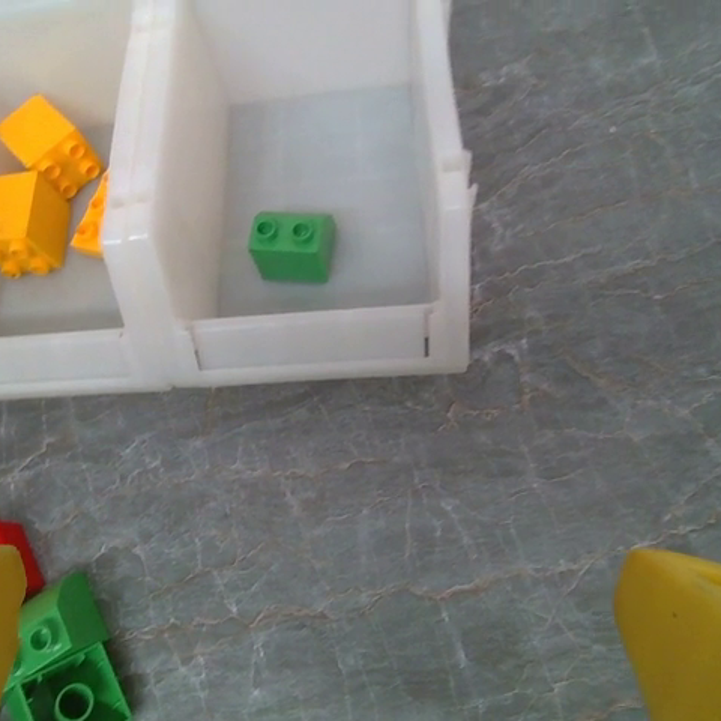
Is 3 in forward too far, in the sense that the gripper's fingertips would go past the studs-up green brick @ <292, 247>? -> no
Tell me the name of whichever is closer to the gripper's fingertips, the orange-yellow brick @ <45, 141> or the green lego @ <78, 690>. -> the green lego
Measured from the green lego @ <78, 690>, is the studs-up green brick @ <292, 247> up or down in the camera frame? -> up
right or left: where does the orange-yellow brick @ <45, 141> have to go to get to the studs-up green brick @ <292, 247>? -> right
